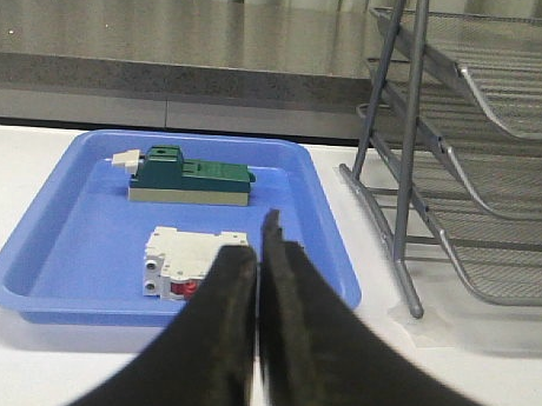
Find the depth of the spot at [407, 112]. Measure in metres. Just the number.
0.465

What distance is the spot at [362, 400] from the camera at, in metres? Just the number.
0.068

Tell me the distance from the viewpoint to the spot at [260, 4]. Measure in metres. Just the number.
1.228

